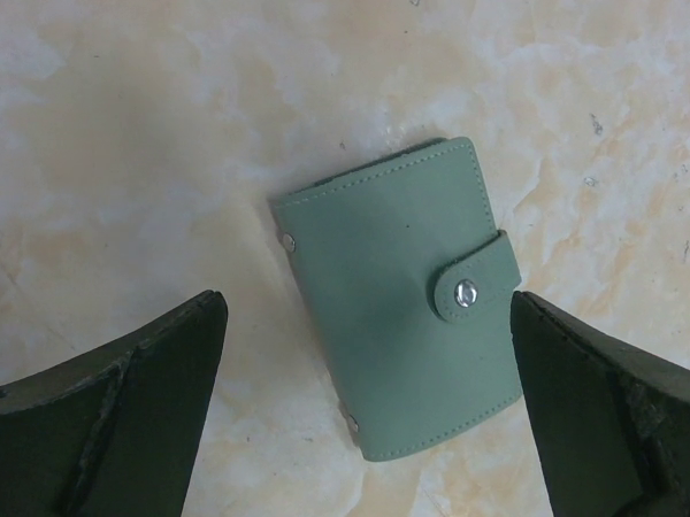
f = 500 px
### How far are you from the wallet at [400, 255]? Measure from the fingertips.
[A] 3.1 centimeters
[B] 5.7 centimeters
A

